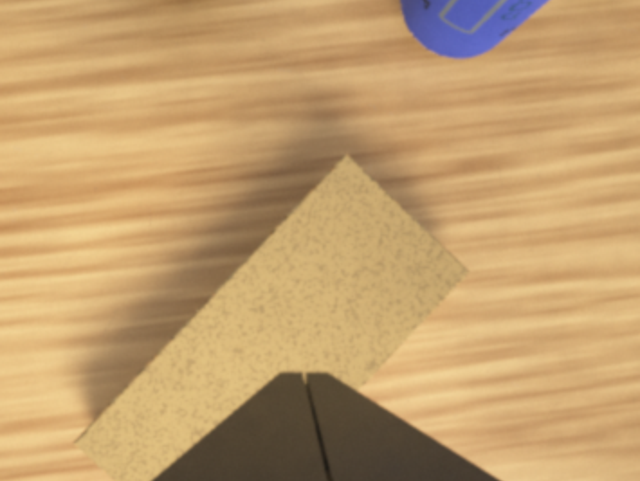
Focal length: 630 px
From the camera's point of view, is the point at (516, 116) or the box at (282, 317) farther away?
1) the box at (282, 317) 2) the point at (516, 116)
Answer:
2
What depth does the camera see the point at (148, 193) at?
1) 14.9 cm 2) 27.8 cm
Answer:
2
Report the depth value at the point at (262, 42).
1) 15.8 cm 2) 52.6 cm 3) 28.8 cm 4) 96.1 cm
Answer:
3
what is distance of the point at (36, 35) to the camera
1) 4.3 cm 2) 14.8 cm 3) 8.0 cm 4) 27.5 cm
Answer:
4
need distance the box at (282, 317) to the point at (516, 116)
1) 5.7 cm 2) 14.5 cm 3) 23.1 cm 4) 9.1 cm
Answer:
2
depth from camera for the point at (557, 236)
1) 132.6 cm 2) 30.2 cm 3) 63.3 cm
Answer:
2
